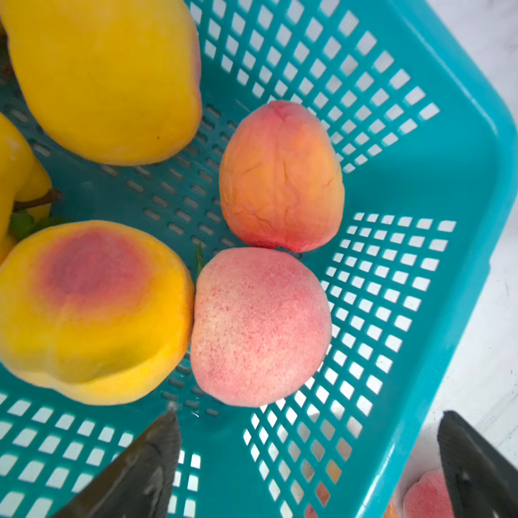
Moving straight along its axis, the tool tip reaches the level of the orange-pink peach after 2.8 in.
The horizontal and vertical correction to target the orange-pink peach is 0.4 in to the left and 2.4 in up.
